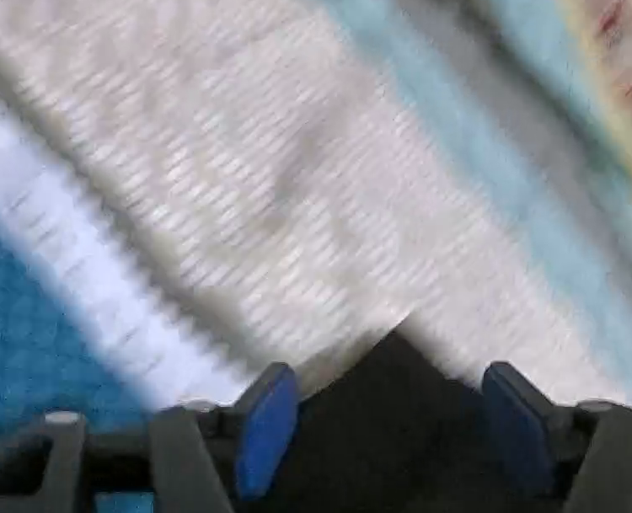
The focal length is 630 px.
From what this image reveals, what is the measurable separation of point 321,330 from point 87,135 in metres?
0.149

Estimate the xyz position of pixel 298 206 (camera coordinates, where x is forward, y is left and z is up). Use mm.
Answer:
(341, 9, 27)

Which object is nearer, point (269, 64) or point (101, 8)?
point (101, 8)

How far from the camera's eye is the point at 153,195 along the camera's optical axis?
0.966ft

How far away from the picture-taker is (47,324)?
9.10 inches

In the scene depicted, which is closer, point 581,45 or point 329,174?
point 329,174

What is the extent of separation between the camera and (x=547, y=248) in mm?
506

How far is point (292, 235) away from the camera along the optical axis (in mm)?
327

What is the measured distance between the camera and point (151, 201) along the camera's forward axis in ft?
0.956

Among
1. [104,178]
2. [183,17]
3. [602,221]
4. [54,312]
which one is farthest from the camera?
[602,221]

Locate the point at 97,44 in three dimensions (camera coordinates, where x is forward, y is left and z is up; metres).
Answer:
(0.314, 0.121, 0.113)

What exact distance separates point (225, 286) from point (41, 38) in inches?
6.37

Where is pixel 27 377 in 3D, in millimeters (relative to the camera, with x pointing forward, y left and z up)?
(216, 109, -45)

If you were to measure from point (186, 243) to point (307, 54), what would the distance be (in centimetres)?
19.4

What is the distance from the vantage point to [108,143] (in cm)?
29.0

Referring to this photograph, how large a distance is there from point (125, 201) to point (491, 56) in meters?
0.458

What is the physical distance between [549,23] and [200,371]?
53.3 cm

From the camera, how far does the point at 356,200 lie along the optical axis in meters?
0.368

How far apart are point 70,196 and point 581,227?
0.467m

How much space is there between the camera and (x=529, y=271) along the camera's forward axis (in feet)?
1.546

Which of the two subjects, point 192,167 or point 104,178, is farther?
point 192,167

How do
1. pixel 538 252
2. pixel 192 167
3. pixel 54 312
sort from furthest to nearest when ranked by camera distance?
1. pixel 538 252
2. pixel 192 167
3. pixel 54 312

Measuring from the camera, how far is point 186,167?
317 millimetres
